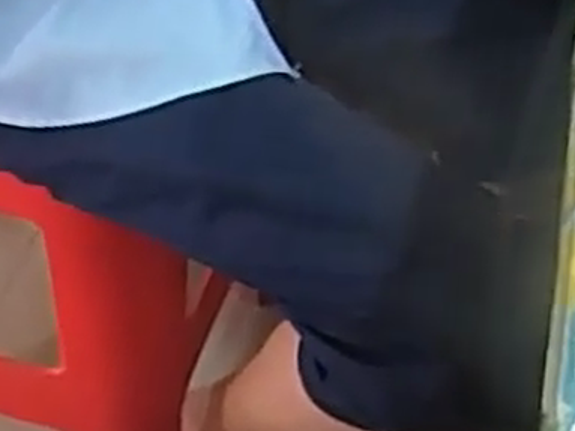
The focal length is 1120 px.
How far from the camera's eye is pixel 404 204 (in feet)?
2.096

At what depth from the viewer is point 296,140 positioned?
65.5 centimetres

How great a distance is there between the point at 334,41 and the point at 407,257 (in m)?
0.226

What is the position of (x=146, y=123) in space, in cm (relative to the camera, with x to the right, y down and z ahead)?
(-8.0, -5.2, 63.1)

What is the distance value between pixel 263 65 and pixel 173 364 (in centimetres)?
37.8

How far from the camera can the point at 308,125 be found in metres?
0.667

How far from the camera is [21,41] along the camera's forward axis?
634mm

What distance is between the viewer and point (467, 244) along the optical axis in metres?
0.612

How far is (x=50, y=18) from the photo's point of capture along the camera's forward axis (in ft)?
2.056

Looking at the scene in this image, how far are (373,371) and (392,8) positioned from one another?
0.261 metres

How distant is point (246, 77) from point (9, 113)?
14.2cm

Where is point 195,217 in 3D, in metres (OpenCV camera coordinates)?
(-0.054, 0.001, 0.657)

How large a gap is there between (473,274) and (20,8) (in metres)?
0.293

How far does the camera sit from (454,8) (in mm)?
797

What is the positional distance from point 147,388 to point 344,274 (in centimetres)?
36.2

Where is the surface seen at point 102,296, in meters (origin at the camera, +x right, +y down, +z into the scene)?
(-0.143, 0.063, 0.862)

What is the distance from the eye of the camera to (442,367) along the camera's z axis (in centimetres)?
67.2

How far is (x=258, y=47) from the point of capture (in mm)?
679
